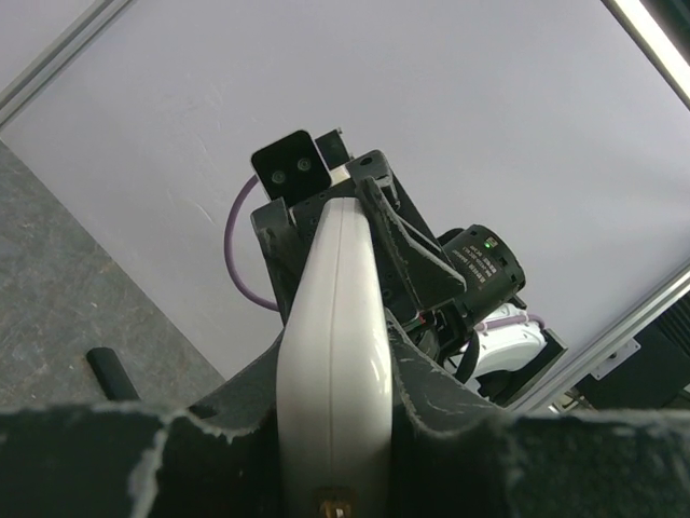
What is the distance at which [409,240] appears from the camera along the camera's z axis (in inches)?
6.90

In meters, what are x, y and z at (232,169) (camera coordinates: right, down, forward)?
(-0.198, -0.157, 0.823)

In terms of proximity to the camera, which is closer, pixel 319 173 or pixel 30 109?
pixel 319 173

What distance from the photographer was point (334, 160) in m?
0.30

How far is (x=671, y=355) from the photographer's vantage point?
930mm

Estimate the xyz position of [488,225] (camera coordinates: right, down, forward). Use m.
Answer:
(0.257, -0.061, 0.829)

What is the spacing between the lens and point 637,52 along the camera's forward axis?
796mm

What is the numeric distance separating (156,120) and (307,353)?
847 millimetres

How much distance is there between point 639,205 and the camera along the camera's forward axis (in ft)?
2.71

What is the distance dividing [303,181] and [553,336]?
362mm

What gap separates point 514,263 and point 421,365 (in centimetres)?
23.4

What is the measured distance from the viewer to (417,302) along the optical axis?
20.2 centimetres

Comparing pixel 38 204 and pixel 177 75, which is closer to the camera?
pixel 38 204

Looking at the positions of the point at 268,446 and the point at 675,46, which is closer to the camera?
the point at 268,446

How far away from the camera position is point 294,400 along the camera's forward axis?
0.237 ft

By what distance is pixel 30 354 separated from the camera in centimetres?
49.8

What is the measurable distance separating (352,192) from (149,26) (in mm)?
734

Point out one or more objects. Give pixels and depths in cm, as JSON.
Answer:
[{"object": "dark slim cylinder", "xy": [111, 372], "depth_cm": 56.7}]
